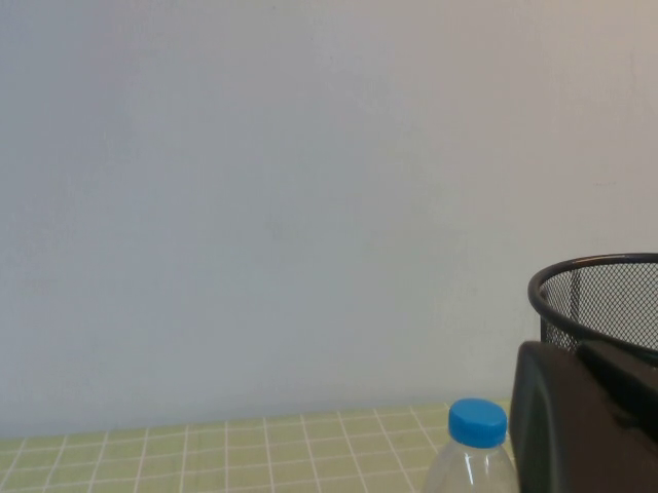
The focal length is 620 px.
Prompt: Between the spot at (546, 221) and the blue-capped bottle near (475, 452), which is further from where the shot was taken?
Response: The spot at (546, 221).

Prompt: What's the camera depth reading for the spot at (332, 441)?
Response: ~746 millimetres.

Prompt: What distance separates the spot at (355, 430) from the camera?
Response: ~767 millimetres.

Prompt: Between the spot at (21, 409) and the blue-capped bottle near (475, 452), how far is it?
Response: ~621 millimetres.

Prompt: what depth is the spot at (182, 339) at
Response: ~770 millimetres.

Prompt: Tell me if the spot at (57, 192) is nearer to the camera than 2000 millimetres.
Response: Yep.

